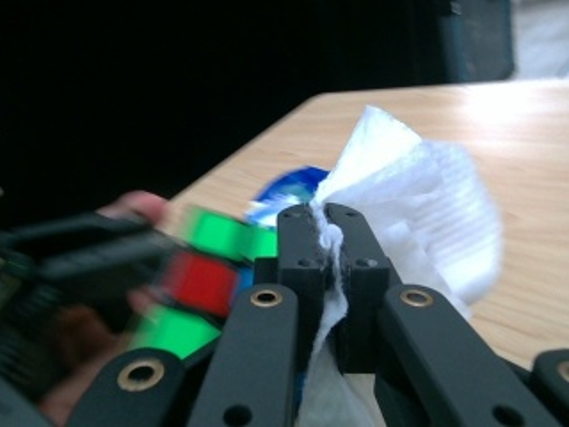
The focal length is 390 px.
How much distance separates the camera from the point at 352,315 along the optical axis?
78 mm

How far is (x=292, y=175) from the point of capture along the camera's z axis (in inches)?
15.77

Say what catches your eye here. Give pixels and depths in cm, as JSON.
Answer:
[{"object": "white wipe", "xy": [420, 214], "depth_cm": 13.4}, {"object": "cube", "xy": [207, 281], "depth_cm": 11.4}]

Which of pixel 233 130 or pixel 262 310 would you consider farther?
pixel 233 130

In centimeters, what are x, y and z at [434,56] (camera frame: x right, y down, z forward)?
(52.3, -54.8, 133.7)

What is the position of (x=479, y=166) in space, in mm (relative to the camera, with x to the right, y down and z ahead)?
(178, -43, 351)

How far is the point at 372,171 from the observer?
0.12 metres

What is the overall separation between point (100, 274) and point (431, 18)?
4.658 ft

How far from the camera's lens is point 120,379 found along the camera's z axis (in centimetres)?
5.2

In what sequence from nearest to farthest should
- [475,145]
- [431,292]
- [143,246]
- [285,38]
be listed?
1. [431,292]
2. [143,246]
3. [475,145]
4. [285,38]

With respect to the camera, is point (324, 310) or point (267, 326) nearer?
point (267, 326)

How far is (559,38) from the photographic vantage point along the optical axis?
212.9 cm

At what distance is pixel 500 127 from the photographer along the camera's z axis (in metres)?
0.39

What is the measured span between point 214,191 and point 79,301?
387 mm

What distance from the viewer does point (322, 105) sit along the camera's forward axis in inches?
25.39

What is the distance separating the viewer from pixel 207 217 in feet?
0.42

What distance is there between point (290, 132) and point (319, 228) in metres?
0.52

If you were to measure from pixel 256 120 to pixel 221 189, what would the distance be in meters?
0.76
